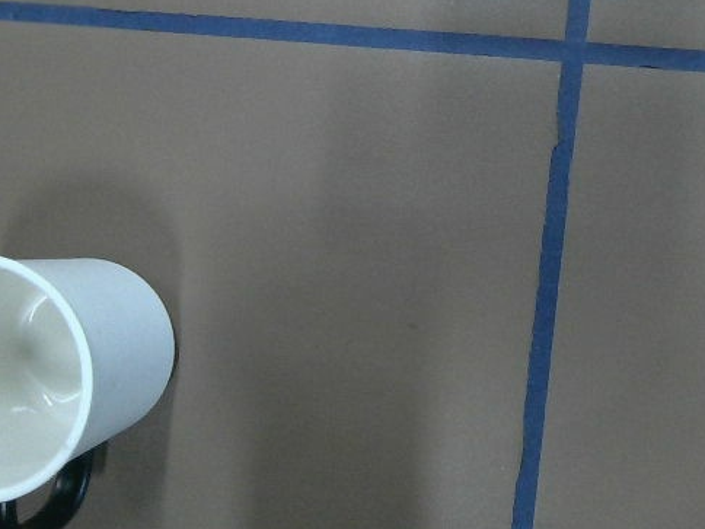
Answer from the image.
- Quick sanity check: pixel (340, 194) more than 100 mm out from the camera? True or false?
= True.
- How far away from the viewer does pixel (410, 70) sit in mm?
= 322
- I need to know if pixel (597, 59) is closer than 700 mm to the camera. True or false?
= True.
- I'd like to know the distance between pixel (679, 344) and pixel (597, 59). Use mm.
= 139
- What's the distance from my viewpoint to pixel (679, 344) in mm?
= 307
